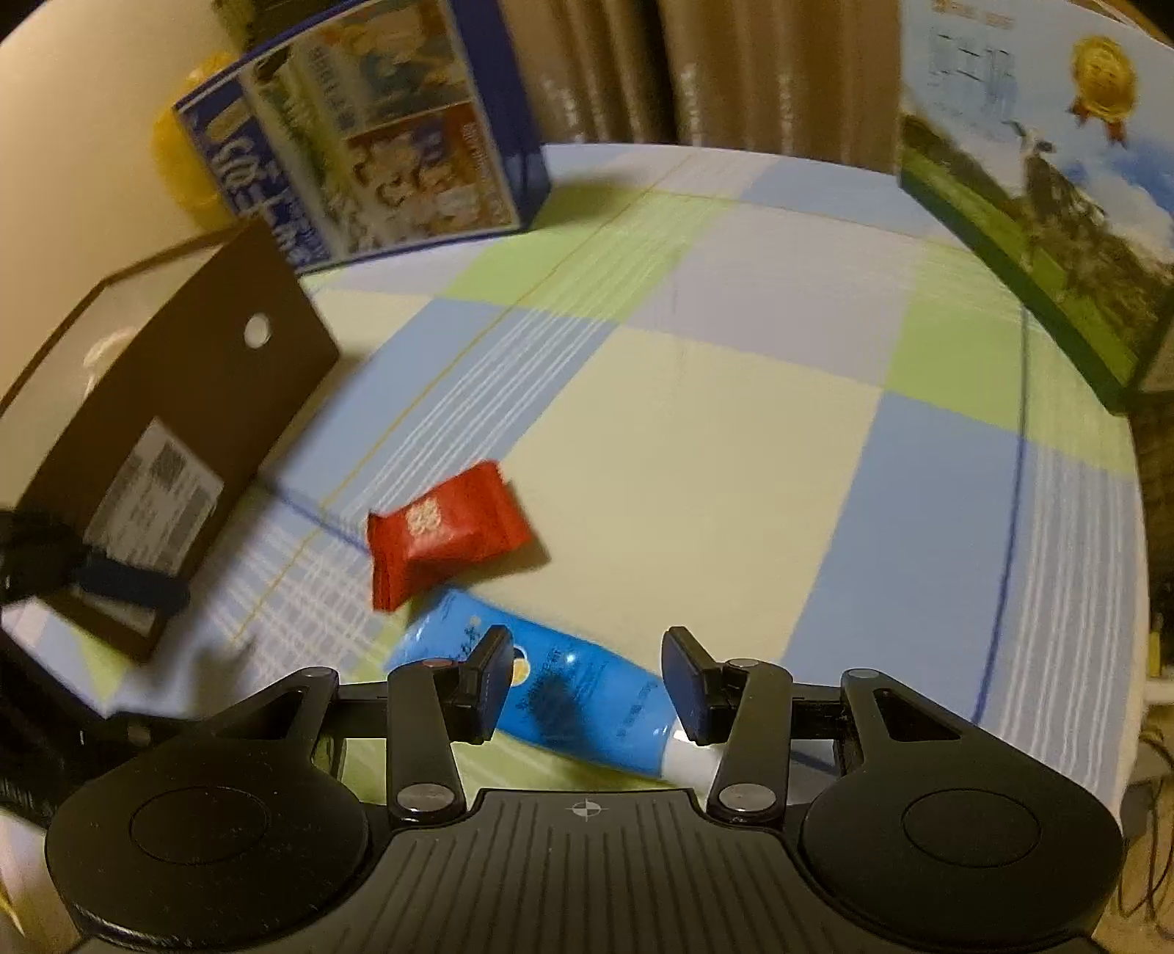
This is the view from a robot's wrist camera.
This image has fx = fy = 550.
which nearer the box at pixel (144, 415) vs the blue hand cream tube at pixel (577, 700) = The blue hand cream tube.
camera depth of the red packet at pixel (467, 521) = 8.3 in.
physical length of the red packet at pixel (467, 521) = 2.5 in.
